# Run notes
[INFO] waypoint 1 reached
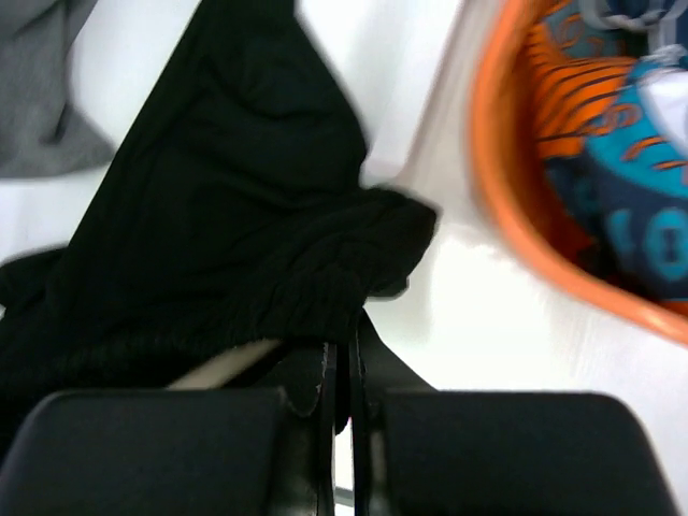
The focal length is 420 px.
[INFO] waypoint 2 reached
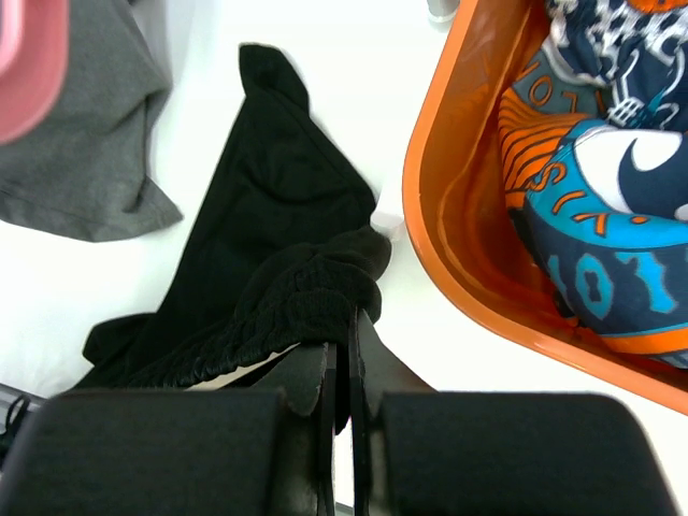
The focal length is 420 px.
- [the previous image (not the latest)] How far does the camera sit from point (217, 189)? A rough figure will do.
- 338 mm, roughly.
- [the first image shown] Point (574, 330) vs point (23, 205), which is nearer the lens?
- Pretty sure it's point (574, 330).
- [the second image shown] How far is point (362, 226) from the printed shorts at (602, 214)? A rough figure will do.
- Just about 204 mm.
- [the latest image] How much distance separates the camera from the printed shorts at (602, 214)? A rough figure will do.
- Estimated at 187 mm.
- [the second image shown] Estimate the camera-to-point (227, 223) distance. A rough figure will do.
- It's roughly 416 mm from the lens.
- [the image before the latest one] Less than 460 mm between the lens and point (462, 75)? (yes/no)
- yes
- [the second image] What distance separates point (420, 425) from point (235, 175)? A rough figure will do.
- Somewhere around 410 mm.
